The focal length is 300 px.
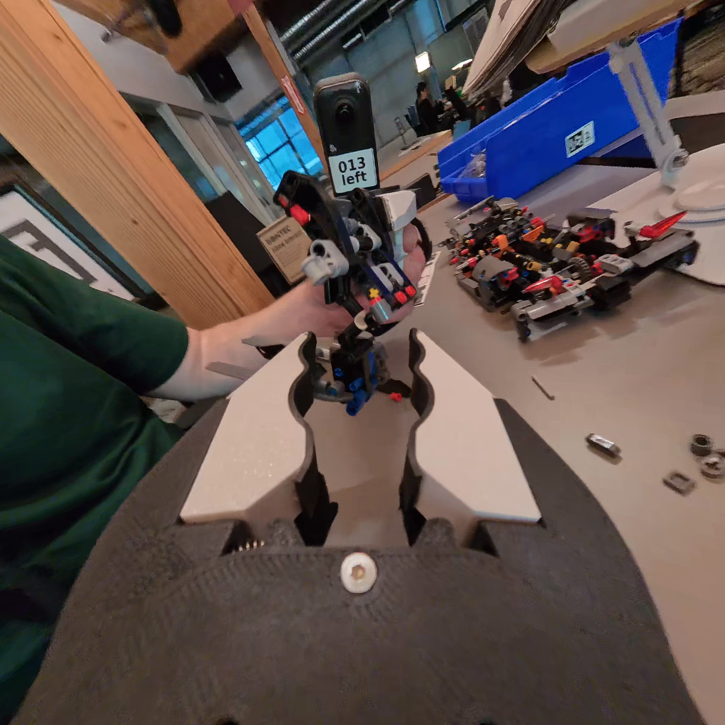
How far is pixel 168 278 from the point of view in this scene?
2.443 ft

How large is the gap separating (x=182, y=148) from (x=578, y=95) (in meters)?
4.920

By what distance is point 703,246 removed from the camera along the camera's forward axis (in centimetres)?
23.0

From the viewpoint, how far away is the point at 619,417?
0.174 m

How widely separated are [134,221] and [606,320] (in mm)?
864

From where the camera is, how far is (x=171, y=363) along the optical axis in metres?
0.384

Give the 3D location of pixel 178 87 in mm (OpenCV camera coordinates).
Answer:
(-2402, -3590, 3970)

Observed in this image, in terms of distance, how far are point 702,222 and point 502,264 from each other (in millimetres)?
156

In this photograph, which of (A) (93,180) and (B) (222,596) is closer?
(B) (222,596)

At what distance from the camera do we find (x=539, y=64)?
0.290 metres

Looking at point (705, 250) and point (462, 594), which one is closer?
point (462, 594)

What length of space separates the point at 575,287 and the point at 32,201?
3.148 ft

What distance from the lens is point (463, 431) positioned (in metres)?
0.081

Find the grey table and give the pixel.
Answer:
(510,392)

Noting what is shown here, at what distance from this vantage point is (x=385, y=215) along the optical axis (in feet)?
0.512

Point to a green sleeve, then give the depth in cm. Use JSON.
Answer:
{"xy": [113, 332], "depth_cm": 34.0}

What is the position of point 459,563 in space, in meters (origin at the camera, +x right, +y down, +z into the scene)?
(0.016, 0.033, 0.051)

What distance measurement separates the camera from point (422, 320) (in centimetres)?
36.5

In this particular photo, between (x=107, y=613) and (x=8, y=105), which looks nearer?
(x=107, y=613)
